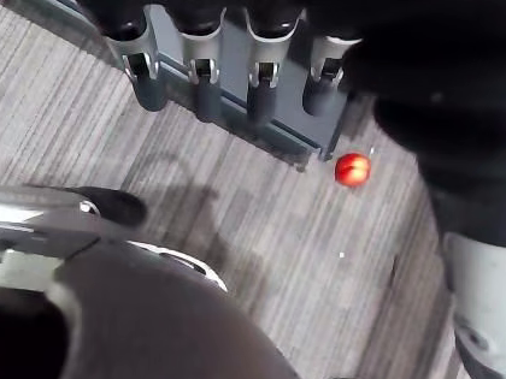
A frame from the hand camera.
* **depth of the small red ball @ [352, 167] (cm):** 66
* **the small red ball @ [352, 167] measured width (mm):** 61
